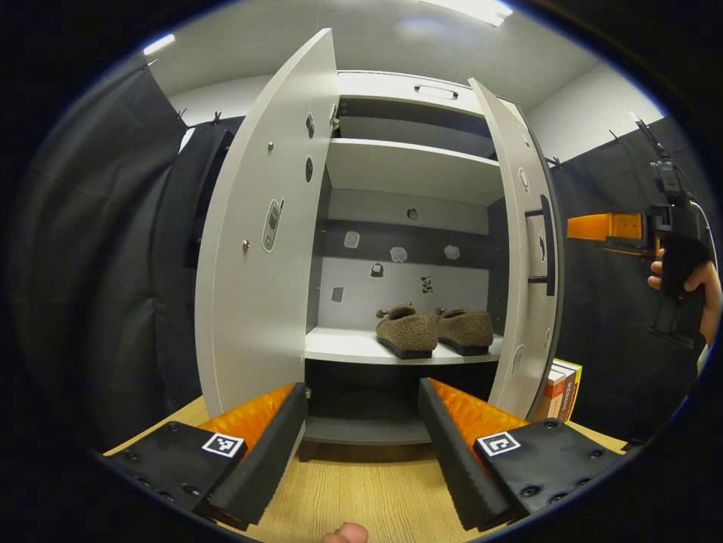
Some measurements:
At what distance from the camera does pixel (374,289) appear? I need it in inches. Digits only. 29.9
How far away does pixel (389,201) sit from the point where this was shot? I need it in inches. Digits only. 30.4
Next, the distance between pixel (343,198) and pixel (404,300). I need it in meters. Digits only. 0.427
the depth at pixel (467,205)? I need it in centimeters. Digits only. 77.3
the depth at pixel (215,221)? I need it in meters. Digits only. 0.136
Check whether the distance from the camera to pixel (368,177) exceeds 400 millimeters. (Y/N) Y
